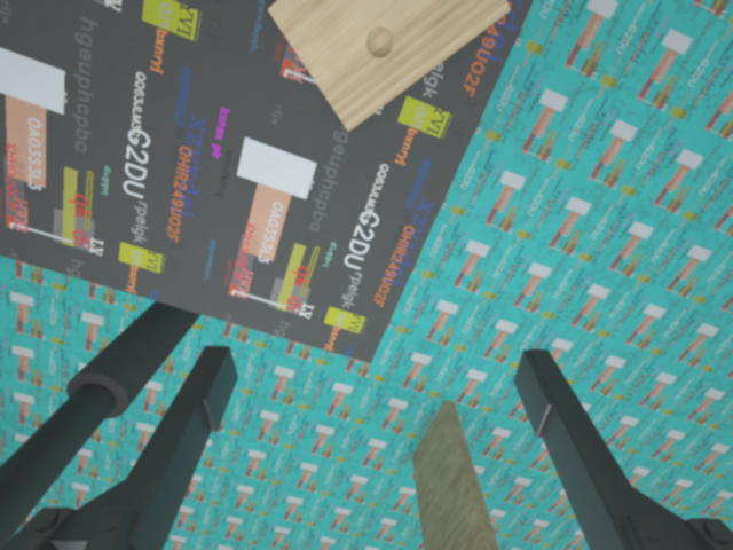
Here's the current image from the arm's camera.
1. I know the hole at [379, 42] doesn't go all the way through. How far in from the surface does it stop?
0.009 metres
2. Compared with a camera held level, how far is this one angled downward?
66°
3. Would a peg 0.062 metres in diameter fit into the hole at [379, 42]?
No
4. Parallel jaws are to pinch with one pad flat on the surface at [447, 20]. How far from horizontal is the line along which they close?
90°
